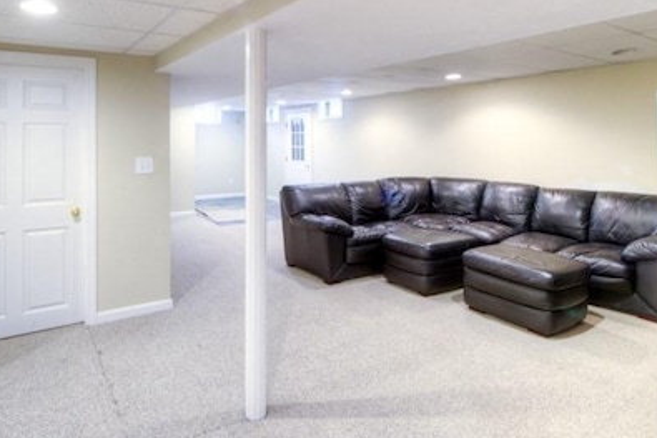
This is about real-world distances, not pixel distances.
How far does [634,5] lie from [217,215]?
7551 mm

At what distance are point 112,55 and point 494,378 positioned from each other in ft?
11.7

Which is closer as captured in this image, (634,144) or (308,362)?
(308,362)

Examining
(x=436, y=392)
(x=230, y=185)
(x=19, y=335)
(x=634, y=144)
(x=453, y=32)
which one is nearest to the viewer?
(x=453, y=32)

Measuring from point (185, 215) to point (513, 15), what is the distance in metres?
7.51

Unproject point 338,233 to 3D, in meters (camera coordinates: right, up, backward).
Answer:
(0.09, -0.13, -4.57)

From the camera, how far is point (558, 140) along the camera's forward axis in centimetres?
509

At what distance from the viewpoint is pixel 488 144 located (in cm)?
579

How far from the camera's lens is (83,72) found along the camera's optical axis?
322cm

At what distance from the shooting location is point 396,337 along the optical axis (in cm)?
342

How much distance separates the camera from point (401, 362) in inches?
120

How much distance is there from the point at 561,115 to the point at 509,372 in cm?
332

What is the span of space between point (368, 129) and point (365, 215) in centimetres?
252

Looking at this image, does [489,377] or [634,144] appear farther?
[634,144]

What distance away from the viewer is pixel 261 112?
7.33 ft

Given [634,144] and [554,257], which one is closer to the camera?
[554,257]

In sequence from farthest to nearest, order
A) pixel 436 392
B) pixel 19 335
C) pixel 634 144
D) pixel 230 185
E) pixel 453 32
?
pixel 230 185, pixel 634 144, pixel 19 335, pixel 436 392, pixel 453 32

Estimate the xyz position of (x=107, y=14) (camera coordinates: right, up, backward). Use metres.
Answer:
(-1.24, 1.14, -2.25)

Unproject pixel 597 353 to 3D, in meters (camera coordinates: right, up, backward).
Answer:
(1.80, -0.88, -3.21)

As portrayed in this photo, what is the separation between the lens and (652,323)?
12.3 ft

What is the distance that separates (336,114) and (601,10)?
631cm

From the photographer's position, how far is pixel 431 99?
20.9ft

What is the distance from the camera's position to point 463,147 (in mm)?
6081
